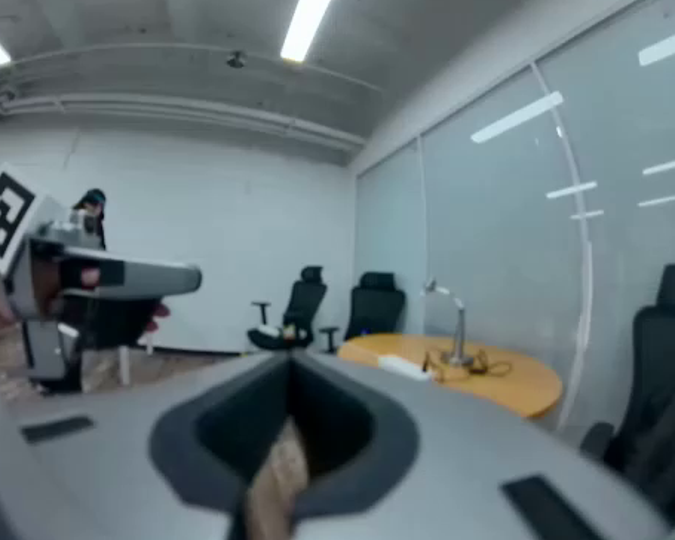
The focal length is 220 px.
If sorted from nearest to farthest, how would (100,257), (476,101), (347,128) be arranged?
(100,257)
(476,101)
(347,128)

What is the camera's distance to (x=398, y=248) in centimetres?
211.1

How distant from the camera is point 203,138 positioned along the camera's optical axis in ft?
7.044

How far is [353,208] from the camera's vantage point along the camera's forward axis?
2.857 meters

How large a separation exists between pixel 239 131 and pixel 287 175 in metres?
0.885

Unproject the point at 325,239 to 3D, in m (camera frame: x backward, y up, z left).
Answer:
(-2.822, 0.386, 0.145)

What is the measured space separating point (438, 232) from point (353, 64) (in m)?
2.307

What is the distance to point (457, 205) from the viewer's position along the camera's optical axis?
1537 millimetres

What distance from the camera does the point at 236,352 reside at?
7.751ft

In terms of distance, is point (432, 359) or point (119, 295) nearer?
point (119, 295)

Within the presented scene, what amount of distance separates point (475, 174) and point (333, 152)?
2.097 metres

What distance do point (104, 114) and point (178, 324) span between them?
299.0 cm

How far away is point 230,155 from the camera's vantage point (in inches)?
90.83

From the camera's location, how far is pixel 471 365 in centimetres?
91.7

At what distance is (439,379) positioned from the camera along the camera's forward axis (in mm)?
787

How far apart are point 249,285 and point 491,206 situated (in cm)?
236.4

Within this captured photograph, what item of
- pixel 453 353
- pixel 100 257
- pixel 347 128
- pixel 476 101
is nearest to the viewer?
pixel 100 257

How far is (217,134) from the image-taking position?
221.9 cm

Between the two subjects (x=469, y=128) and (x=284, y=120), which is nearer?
(x=469, y=128)

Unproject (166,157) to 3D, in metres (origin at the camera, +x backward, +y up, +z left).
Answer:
(-1.956, 1.334, 2.008)

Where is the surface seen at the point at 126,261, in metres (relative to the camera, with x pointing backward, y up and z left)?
(-0.112, 0.002, 0.144)

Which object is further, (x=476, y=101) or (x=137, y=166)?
(x=137, y=166)

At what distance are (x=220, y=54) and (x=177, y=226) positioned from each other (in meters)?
2.055
